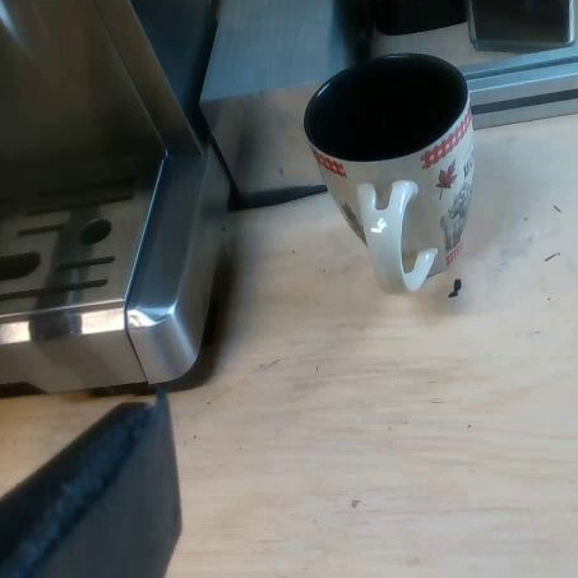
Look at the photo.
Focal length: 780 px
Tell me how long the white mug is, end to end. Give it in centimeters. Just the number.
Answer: 12.1
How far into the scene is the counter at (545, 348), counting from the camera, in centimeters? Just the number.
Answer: 40.2
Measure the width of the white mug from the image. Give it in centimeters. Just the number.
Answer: 7.8
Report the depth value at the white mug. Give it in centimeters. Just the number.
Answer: 36.1
